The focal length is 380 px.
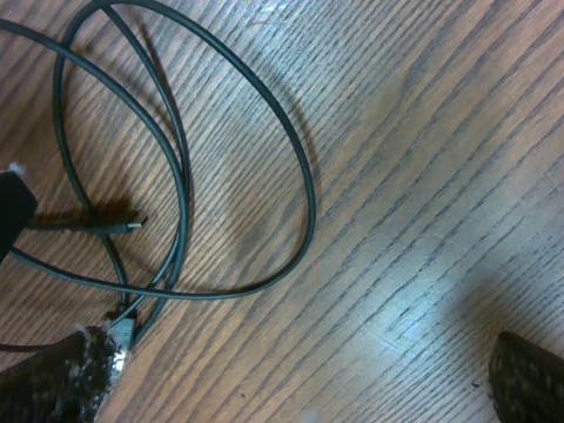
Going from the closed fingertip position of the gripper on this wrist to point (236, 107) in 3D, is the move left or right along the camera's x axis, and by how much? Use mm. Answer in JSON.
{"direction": "left", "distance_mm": 26}

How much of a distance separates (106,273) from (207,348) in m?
0.067

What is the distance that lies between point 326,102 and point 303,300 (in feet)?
0.322

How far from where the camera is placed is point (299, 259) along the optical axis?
0.621ft

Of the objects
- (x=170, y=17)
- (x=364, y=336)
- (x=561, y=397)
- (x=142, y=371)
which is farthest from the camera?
(x=142, y=371)

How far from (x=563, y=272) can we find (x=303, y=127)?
0.142m

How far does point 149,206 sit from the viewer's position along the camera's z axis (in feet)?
0.632

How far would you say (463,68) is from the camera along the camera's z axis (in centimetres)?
15.5

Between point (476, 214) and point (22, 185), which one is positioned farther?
point (476, 214)

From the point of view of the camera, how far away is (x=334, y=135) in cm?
17.1

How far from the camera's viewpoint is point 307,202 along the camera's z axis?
0.181 m

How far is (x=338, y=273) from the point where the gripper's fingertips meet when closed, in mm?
97

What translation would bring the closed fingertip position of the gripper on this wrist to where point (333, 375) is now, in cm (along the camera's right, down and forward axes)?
(2.2, 5.5, 11.1)

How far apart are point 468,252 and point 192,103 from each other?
14.7 cm

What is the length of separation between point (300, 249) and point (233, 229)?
0.034m

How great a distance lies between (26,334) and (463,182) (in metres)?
0.249

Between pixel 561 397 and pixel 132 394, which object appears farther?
pixel 132 394

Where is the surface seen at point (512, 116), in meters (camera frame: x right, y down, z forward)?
(0.100, -0.041, 0.158)

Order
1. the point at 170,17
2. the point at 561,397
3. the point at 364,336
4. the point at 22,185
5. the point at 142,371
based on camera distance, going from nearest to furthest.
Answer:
the point at 561,397, the point at 22,185, the point at 170,17, the point at 364,336, the point at 142,371

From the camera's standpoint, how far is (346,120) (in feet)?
0.552

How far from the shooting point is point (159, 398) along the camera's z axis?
22.6 centimetres

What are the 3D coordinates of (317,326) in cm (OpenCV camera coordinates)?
(1.9, 6.0, 19.9)

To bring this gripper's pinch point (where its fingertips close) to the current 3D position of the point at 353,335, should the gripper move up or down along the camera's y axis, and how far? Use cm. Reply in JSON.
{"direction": "down", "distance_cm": 3.0}

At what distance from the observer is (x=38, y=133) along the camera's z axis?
19.0cm

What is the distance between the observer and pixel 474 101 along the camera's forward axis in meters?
0.158

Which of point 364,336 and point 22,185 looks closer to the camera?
point 22,185

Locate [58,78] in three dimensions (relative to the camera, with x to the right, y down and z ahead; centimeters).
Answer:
(-10.1, -6.0, 17.8)
